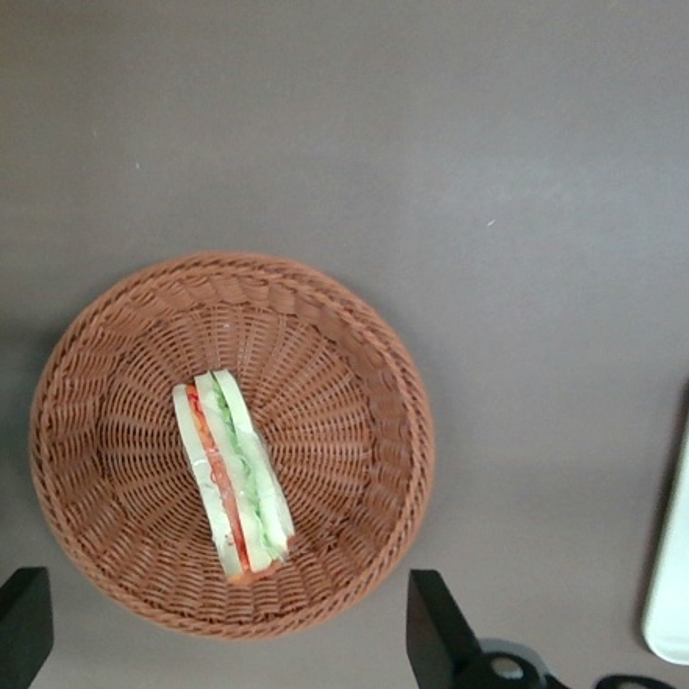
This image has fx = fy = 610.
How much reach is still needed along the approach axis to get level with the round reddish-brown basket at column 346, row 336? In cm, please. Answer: 28.6 centimetres
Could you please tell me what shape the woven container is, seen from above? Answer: Round
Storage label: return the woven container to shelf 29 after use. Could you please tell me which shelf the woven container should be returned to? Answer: Shelf 29
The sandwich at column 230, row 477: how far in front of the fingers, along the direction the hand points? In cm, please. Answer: 23.5 centimetres
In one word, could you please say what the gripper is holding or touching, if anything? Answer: Nothing
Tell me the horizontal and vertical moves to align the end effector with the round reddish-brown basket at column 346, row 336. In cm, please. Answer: right by 6.2 centimetres, then up by 3.9 centimetres
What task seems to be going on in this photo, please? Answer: A gripper seems to be placing a sandwich into a basket or picking it up from there.
